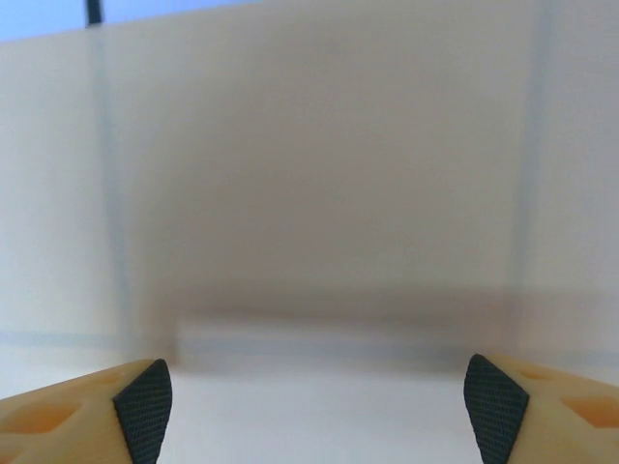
How far is the blurred pale paper near [318, 417] from where the picture was taken?
106 mm
What distance separates the spot at pixel [607, 324] from the camera?
96 mm
Would you say the spot at pixel [127, 185] sits under 62 mm away from the camera? Reply YES or NO.
NO
So how far is the spot at pixel [312, 414] from the blurred pale paper near [318, 417]?
2 mm
Work out how far the spot at pixel [406, 435] is from the camera's viewpoint.
106 mm
